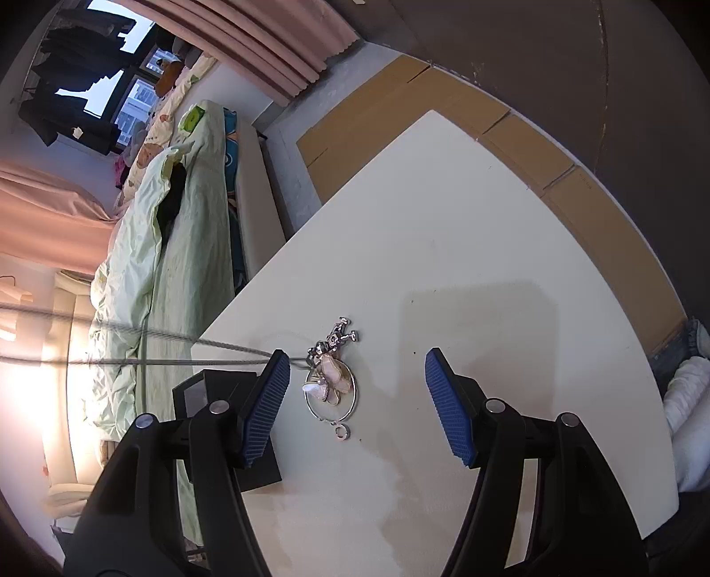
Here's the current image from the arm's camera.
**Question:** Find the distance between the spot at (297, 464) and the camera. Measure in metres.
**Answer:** The camera is 0.199 metres from the spot at (297, 464).

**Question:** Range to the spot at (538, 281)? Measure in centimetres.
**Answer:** Its depth is about 12.7 centimetres.

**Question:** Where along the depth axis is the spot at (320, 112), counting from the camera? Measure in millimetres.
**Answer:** 1138 millimetres from the camera.

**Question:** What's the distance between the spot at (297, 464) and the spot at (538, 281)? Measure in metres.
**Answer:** Approximately 0.233 metres.

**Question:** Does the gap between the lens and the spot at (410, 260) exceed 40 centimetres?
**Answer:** No.

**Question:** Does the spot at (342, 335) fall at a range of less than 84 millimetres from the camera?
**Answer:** No.

